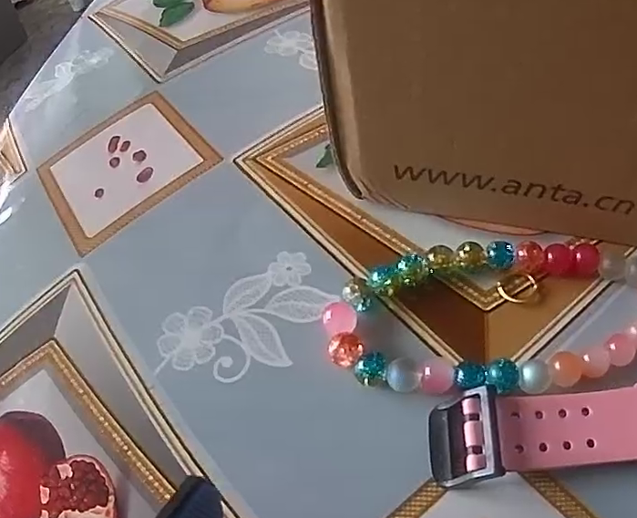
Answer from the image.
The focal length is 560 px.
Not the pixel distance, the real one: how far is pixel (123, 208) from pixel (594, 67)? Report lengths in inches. 7.9 in.
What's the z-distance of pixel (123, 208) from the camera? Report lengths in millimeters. 247 mm.
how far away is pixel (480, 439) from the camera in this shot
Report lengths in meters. 0.152 m.
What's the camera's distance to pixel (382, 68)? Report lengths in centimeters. 14.8 cm.
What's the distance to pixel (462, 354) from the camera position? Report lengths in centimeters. 18.0 cm.
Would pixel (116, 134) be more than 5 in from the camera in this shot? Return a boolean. True
